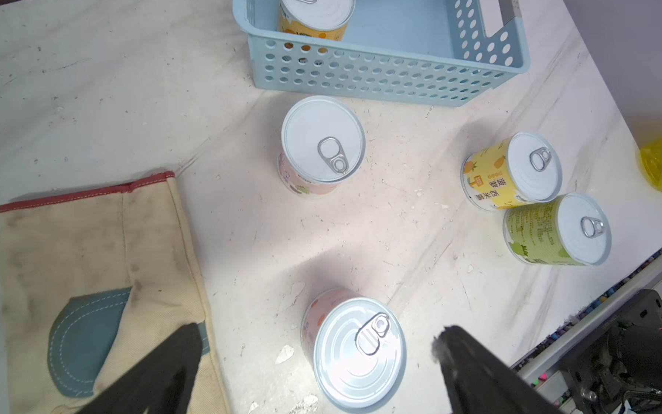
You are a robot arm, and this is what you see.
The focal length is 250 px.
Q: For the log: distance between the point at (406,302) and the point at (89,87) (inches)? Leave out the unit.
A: 14.7
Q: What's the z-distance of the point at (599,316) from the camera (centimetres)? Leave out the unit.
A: 33.5
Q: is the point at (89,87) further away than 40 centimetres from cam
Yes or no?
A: No.
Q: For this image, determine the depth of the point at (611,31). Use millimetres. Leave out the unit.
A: 452
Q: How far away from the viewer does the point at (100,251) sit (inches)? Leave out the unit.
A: 7.8
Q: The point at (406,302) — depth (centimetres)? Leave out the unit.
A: 27.4
